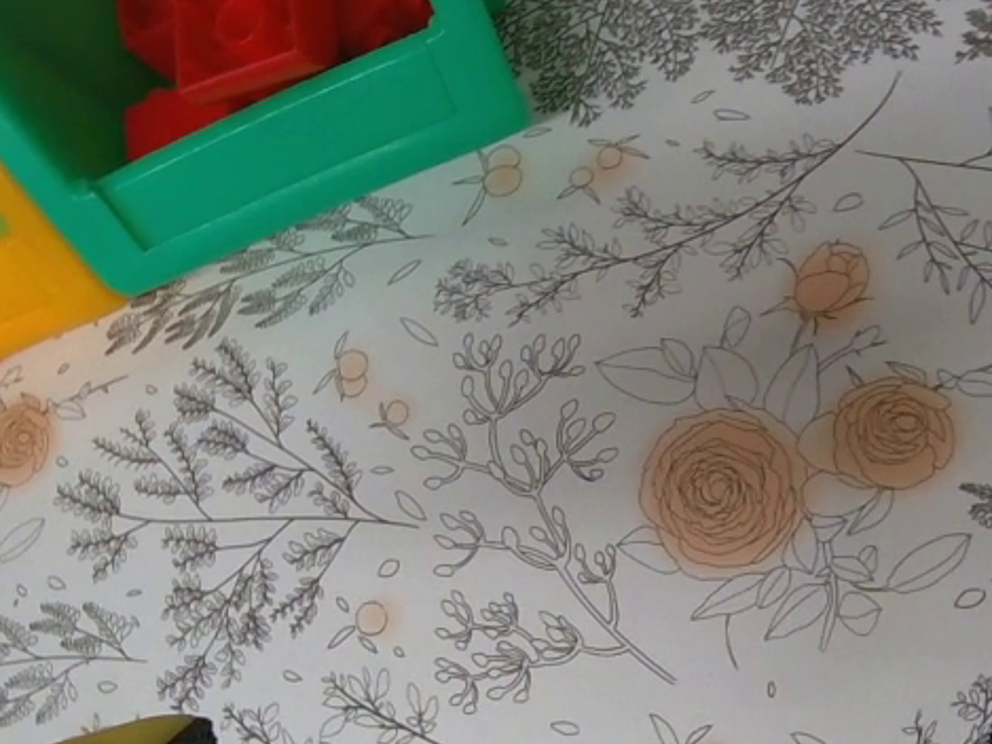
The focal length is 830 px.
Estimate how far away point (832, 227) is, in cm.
20.0
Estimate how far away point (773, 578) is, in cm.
19.1
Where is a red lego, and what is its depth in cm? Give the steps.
Location: (256, 28)
Edge pixels: (177, 16), (333, 7)
Apparent size = sqrt((333 - 177)**2 + (16 - 7)**2) = 156 px
Actual size ~ 3.6 cm
Depth = focal length * actual size / apparent size = 830 * 3.6 / 156 = 19.2 cm
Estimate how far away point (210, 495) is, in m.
0.236
